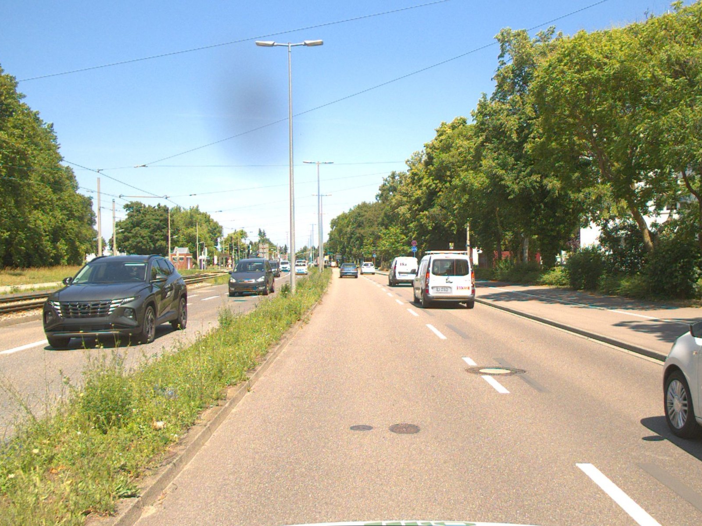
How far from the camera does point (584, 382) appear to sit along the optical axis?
356 inches

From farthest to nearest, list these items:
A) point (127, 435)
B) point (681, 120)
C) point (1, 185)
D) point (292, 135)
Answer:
point (1, 185), point (292, 135), point (681, 120), point (127, 435)

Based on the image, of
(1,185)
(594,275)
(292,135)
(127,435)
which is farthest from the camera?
(1,185)

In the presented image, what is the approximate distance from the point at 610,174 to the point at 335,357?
1780 centimetres

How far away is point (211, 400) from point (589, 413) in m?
3.80

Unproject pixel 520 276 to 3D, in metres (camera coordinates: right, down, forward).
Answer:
(10.26, 0.77, 42.47)

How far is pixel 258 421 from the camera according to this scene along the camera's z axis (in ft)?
22.3

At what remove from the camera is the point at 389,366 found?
10353mm

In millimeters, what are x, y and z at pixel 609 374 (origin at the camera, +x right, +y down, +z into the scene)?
(3512, 1458, 9510)

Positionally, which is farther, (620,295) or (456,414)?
(620,295)

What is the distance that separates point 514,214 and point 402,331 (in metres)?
27.9

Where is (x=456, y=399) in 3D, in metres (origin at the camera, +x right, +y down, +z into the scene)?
(1.18, 1.45, 7.86)

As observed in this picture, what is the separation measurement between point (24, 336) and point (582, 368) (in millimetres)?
12464

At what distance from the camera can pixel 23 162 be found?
52559 mm

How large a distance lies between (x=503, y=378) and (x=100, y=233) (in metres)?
73.4

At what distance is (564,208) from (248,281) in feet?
56.4

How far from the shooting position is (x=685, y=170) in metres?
21.0

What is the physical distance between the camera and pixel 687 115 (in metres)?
18.1

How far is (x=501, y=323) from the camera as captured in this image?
1772 centimetres

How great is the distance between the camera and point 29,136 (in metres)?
53.6

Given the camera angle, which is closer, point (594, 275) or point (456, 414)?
point (456, 414)

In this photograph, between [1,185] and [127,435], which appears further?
[1,185]

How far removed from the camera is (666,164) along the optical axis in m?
19.4
